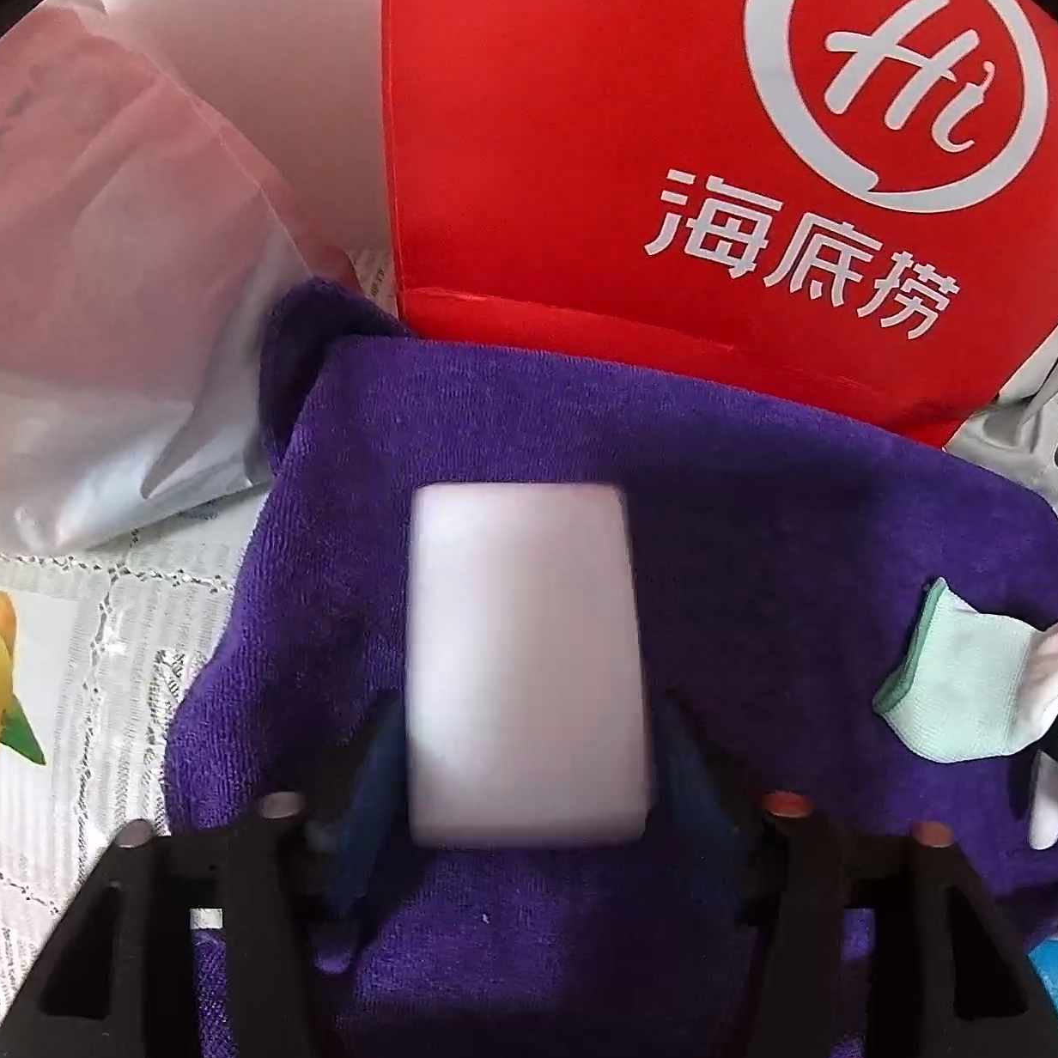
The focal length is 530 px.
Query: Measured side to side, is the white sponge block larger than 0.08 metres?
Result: No.
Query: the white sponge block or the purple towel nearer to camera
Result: white sponge block
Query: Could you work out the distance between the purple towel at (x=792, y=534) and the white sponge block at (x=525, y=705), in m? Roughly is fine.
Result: 0.12
